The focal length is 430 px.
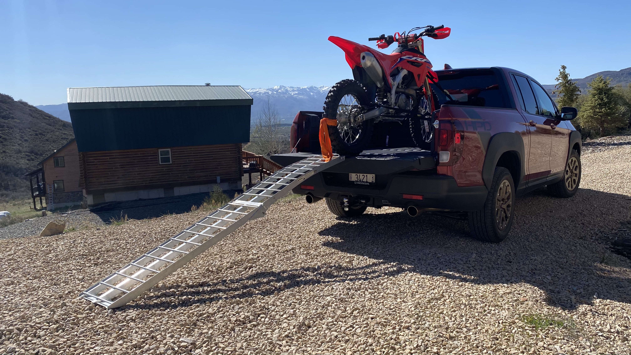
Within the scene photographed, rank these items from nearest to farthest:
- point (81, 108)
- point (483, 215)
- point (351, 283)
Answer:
point (351, 283), point (483, 215), point (81, 108)

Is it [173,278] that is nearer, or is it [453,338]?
[453,338]

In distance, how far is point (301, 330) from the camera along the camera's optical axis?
298 cm

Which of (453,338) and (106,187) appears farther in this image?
(106,187)

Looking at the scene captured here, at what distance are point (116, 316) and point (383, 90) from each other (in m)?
3.58

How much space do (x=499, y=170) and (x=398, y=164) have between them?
1.43m

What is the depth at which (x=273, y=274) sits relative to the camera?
414 cm

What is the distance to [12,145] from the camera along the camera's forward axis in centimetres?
5391

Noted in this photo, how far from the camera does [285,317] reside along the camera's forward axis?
3182mm

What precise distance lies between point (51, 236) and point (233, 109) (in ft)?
59.8

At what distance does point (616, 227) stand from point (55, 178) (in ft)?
103

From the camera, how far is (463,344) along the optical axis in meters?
2.69

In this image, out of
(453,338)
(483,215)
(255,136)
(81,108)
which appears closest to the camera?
(453,338)

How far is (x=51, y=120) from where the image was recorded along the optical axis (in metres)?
65.6

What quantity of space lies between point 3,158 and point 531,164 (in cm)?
5849

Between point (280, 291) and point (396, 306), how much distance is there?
1020mm

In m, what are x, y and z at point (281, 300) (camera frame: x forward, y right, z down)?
(3.50, -0.28, 1.00)

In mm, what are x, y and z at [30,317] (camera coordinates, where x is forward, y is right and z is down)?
(3264, -2154, 1057)

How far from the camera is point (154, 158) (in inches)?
909

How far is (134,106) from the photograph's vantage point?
22031mm

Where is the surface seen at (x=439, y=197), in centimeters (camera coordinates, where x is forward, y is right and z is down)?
(441, 126, 21)

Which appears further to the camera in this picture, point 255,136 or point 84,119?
point 255,136

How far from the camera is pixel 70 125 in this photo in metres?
65.8
